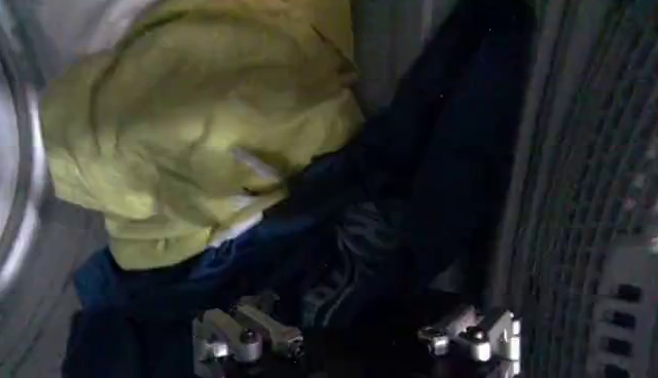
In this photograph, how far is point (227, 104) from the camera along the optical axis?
0.222 m

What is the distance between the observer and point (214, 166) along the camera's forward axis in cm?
23.9

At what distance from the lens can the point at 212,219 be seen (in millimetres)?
254

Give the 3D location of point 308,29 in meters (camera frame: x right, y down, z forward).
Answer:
(-0.012, -0.109, 0.229)

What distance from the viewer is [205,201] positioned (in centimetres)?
25.0

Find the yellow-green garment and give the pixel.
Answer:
(195, 134)

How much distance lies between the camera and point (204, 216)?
254 millimetres

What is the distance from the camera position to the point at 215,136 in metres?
0.228

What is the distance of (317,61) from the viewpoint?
0.231m

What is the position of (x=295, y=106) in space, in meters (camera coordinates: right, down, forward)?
(-0.021, -0.056, 0.227)

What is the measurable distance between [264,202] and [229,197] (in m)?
0.026

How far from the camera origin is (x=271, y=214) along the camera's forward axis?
0.816ft

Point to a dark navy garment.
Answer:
(411, 195)
